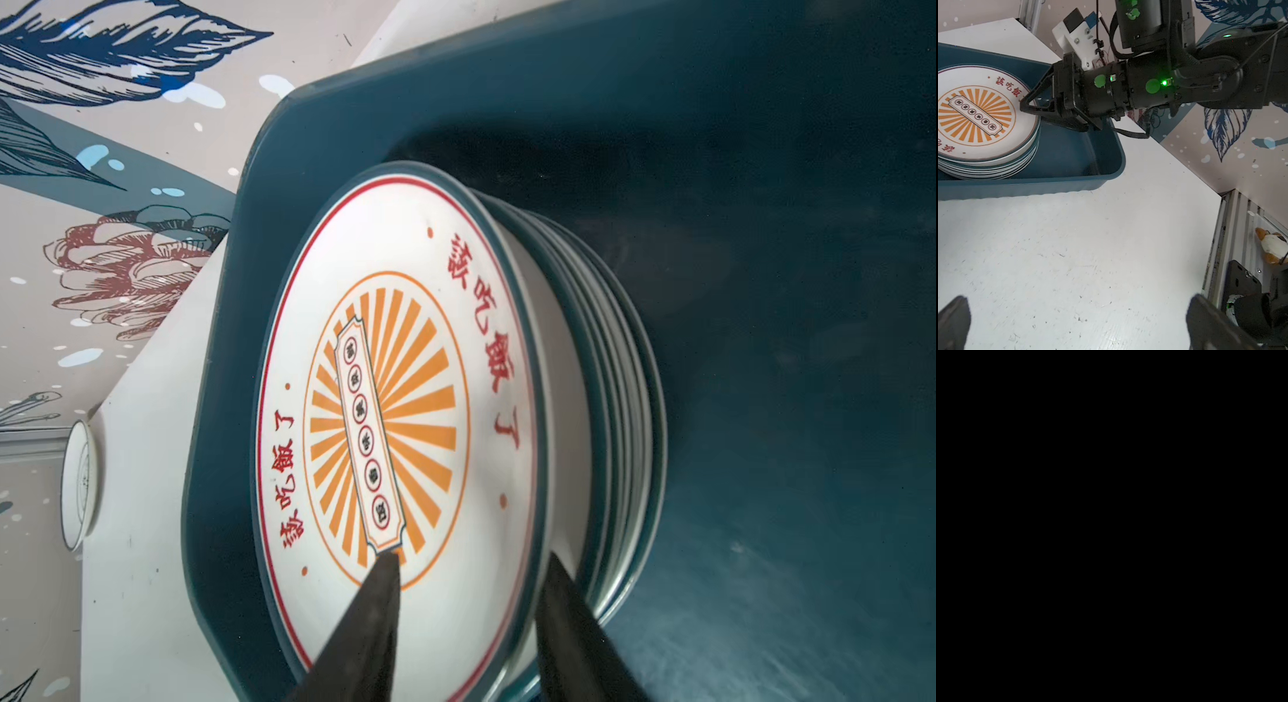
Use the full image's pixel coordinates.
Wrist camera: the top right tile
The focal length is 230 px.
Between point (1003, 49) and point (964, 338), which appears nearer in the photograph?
point (964, 338)

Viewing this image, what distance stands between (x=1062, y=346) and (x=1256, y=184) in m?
0.57

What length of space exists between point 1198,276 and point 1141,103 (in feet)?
1.06

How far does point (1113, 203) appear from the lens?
1.411 ft

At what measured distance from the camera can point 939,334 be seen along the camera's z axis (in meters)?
0.07

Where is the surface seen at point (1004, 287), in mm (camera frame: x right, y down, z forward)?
(-139, 134, 271)

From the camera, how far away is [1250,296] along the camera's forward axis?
40.4cm

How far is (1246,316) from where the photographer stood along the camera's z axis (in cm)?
38.6

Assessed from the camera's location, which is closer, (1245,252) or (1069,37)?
(1069,37)

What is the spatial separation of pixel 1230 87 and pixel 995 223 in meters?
0.31

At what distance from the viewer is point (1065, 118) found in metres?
0.28

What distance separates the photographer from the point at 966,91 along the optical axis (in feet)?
1.07

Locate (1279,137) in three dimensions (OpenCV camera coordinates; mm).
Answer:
(344, -75, 545)

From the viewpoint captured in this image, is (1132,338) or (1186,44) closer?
(1186,44)

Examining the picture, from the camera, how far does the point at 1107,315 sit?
1.057 ft

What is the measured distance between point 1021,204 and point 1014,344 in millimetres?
169

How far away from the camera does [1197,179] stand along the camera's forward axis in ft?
1.97
